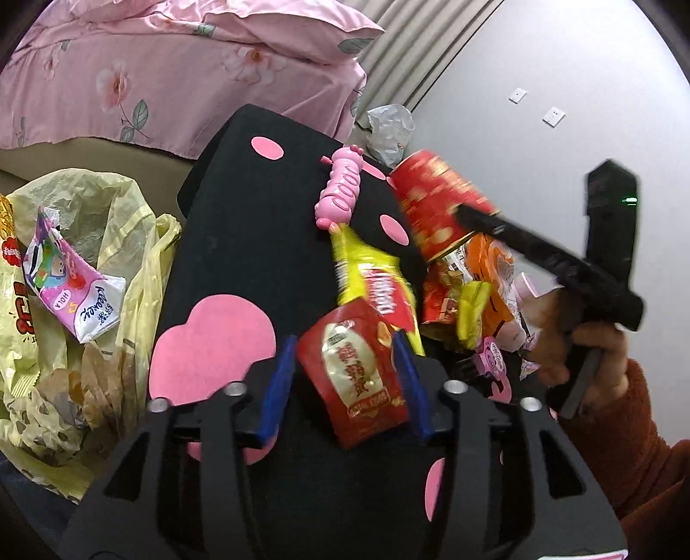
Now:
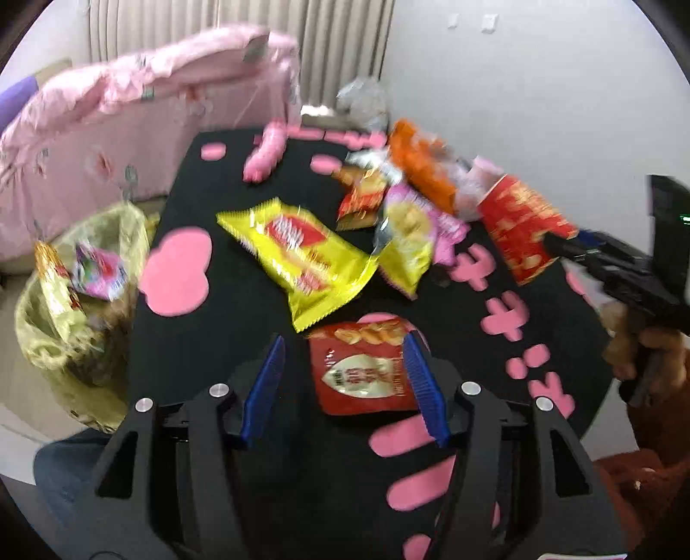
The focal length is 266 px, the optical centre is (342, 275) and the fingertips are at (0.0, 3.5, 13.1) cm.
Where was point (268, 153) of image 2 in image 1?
[350, 195]
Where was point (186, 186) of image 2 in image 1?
[229, 187]
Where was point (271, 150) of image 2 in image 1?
[353, 193]
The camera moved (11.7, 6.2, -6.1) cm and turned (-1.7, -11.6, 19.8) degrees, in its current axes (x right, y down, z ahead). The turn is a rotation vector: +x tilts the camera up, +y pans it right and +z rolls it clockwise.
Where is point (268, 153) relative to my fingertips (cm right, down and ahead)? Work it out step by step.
Match in image 1: (350, 195)
Lens distortion: too large to triangulate
Depth by eye ≈ 29.2 cm
Right of the camera ≈ -9.0 cm
Down from the camera ≈ -15.0 cm
From the fingertips = (right, down, depth) - fingertips = (-9.0, -15.0, 29.2) - (0.0, 3.5, 13.1) = (-9.0, -18.5, 16.1) cm
Between the fingers? no
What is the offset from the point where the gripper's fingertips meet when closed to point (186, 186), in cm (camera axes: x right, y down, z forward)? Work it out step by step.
Match in image 1: (229, 187)
Lens distortion: too large to triangulate
Depth by eye ≈ 25.9 cm
Right of the camera ≈ -18.1 cm
Down from the camera ≈ -10.4 cm
From the fingertips = (right, down, depth) - fingertips = (-18.1, -10.4, 25.9) - (0.0, 3.5, 13.1) = (-18.1, -13.9, 12.8) cm
Between the fingers? no
